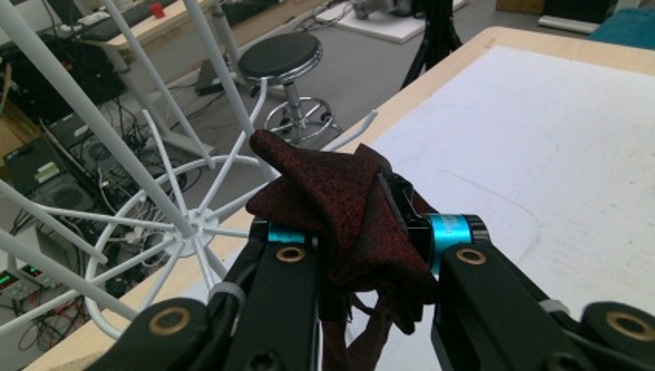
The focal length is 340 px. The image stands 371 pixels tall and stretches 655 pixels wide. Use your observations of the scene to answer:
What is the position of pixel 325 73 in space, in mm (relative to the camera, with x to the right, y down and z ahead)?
(-16, -686, 2051)

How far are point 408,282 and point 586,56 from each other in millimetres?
681

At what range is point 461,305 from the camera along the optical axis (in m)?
0.066

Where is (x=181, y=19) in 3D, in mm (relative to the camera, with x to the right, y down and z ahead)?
(-519, -590, 1182)

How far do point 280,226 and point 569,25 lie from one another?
2383mm

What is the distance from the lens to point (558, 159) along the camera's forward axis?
1.323ft

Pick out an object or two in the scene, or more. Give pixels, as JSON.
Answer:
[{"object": "bow tie", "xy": [340, 221]}]

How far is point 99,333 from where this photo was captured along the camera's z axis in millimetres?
371

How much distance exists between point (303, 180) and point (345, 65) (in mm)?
2122

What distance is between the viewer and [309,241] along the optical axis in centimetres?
8.3

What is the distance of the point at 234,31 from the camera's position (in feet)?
8.117

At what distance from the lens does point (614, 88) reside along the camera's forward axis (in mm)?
471

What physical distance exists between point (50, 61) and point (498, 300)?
12.6cm

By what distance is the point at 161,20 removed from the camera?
3.801 feet

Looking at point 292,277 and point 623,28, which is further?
point 623,28

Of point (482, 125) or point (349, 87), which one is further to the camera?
point (349, 87)

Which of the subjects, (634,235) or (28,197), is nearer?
(634,235)

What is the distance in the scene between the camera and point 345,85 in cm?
190.7
